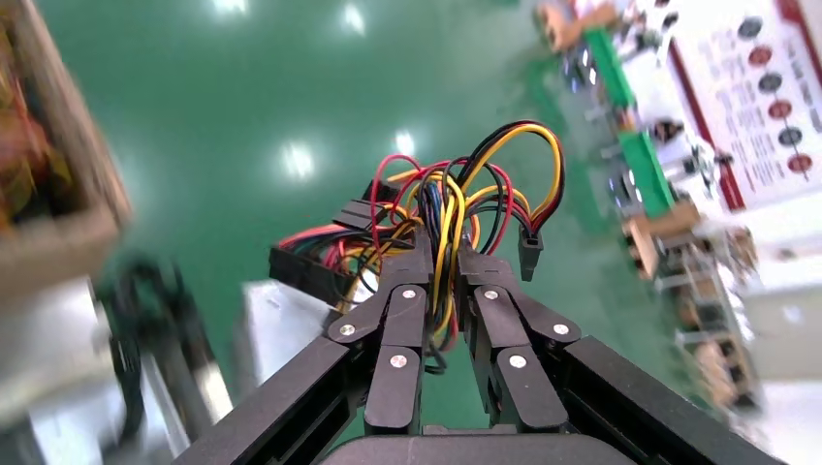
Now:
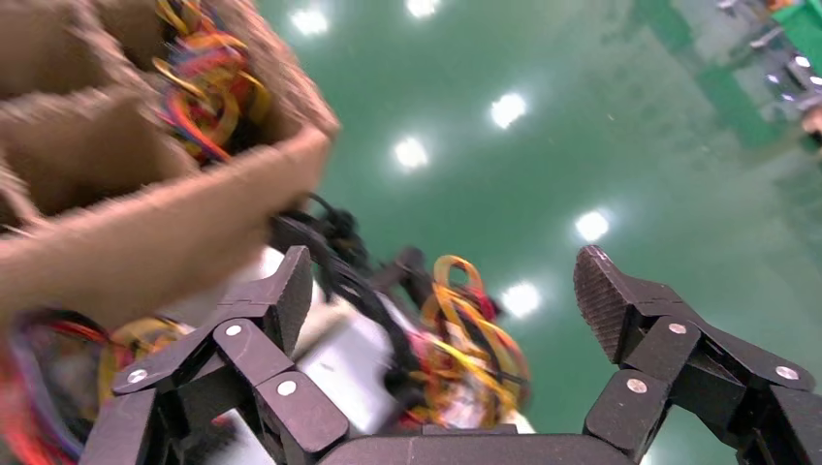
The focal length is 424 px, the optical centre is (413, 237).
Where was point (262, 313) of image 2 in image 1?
on the gripper
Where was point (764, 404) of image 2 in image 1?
on the gripper
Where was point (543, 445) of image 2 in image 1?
on the gripper
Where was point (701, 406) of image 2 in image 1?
on the gripper
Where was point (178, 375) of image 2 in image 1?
on the gripper
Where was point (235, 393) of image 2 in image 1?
on the gripper
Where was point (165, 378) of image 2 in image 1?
on the gripper
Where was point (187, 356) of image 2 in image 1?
on the gripper
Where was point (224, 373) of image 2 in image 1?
on the gripper
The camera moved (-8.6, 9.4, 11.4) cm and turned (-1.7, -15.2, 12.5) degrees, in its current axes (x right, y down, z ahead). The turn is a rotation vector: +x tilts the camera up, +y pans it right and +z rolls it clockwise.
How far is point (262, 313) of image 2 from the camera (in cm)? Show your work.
Same point in image 1: it moves with the camera, so can't triangulate
Depth by eye ≈ 10.7 cm
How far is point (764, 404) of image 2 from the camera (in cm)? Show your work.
Same point in image 1: it moves with the camera, so can't triangulate
Depth by eye ≈ 8.5 cm
